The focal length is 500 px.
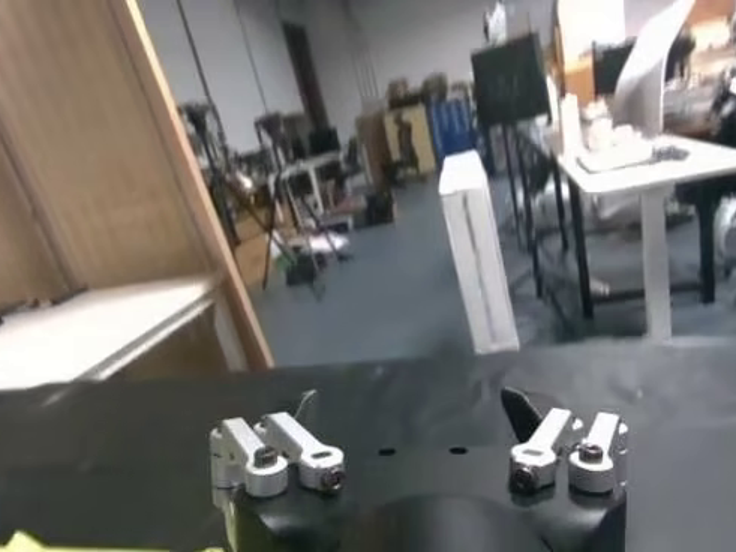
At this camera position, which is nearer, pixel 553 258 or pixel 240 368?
pixel 240 368

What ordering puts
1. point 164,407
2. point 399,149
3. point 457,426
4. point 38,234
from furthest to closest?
point 399,149 → point 38,234 → point 164,407 → point 457,426

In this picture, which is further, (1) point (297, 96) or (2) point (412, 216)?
(1) point (297, 96)

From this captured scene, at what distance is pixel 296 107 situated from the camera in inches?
278.46

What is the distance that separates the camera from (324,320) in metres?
3.089

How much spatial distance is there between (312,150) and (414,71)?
1.731 metres

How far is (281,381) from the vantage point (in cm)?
64.9

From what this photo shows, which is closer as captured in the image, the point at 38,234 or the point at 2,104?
the point at 2,104

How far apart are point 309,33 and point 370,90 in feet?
3.550

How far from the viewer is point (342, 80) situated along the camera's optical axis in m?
6.741

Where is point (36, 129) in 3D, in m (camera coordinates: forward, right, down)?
(1.637, -1.070, -0.472)

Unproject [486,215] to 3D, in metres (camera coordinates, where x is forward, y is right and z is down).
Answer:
(1.159, 0.280, -0.143)

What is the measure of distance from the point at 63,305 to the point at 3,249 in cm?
79.9

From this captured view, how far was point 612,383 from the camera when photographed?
0.466 metres

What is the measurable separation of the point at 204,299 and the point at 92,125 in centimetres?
76.3

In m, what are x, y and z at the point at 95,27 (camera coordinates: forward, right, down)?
(1.508, -0.812, -0.739)

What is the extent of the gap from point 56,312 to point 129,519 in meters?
1.193

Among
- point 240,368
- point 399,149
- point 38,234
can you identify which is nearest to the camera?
point 240,368

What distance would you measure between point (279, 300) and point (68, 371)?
2739 mm

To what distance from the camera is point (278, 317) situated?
333.9 centimetres

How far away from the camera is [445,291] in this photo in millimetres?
3016

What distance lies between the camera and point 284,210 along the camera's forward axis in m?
4.591

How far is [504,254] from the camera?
3.400m
